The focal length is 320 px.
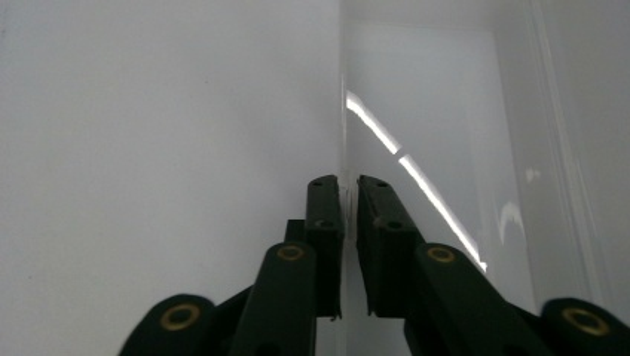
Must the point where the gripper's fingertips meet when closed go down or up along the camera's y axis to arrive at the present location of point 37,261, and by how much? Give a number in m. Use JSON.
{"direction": "down", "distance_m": 0.019}

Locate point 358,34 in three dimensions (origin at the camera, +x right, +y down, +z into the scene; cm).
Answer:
(1.9, -6.1, 13.6)

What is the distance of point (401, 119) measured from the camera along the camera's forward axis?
4.75 inches

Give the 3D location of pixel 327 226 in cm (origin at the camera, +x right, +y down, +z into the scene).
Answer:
(0.3, 1.1, 7.4)

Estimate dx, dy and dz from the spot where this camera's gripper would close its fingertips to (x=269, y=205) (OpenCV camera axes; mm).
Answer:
(-25, 1, 1)

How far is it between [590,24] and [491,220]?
0.348 ft

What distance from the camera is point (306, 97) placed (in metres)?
0.126

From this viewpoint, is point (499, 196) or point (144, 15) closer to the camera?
point (499, 196)

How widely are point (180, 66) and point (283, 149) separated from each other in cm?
5.4

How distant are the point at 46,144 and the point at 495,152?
0.161 meters

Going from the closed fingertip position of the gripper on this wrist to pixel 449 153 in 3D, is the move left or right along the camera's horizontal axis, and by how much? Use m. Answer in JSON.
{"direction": "right", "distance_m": 0.043}

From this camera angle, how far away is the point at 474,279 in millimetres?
59

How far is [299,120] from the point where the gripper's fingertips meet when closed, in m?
0.035

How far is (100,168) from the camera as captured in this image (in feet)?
0.375

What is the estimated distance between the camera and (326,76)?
12.9cm

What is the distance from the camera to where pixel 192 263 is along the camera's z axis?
107 mm

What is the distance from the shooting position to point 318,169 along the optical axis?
11.2 cm

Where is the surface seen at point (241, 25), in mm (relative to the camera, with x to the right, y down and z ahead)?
(-30, -64, 134)

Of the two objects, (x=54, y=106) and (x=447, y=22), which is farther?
(x=447, y=22)

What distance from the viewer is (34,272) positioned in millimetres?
104

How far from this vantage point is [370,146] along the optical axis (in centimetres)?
11.0

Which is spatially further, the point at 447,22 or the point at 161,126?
the point at 447,22

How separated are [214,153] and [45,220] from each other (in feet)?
0.199

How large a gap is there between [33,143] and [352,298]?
0.125 m

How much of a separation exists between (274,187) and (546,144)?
0.099m
